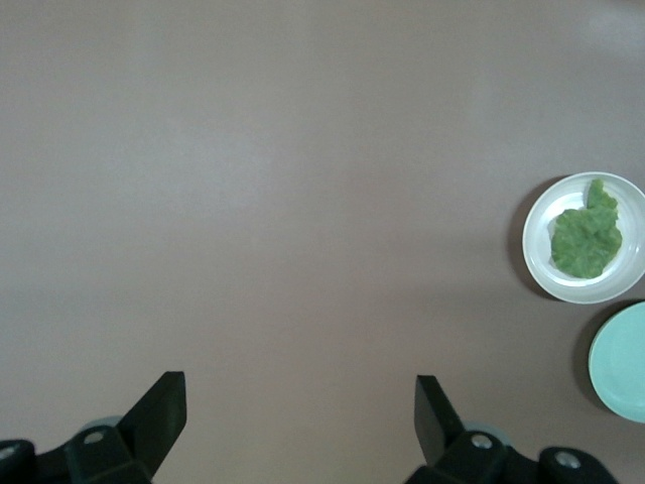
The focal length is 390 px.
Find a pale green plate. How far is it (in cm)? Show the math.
Location: (620, 363)
Edges: (616, 314), (616, 413)
Size in pixels = 413 - 314 = 99 px
Actual size: about 16.2 cm
Distance = focal length * actual size / size in pixels = 390 * 16.2 / 99 = 63.8 cm
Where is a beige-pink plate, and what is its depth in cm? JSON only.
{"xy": [538, 265], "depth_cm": 59.9}
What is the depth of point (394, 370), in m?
0.642
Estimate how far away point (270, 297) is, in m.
0.636
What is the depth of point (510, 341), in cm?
62.9
